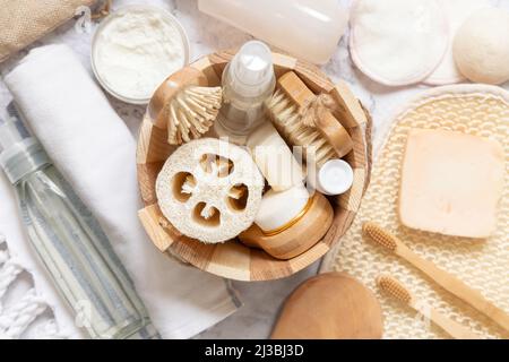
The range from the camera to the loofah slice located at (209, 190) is 31.5 inches.
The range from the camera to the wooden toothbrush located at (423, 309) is 37.0 inches.
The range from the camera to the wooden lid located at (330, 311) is 36.8 inches.
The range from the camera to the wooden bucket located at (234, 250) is 34.1 inches.
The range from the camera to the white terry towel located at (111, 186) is 35.4 inches.
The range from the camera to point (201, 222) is 32.0 inches.
